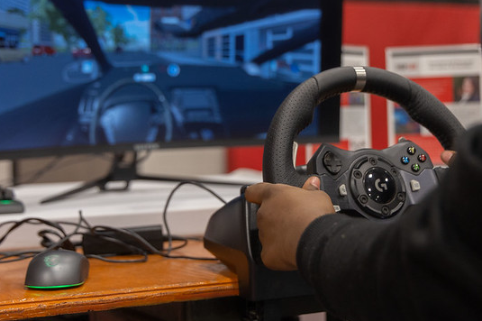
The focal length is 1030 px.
How much length does the black steering wheel controller at <334, 169> have (m)? Roughly is fine. Digits only. Answer: 0.3
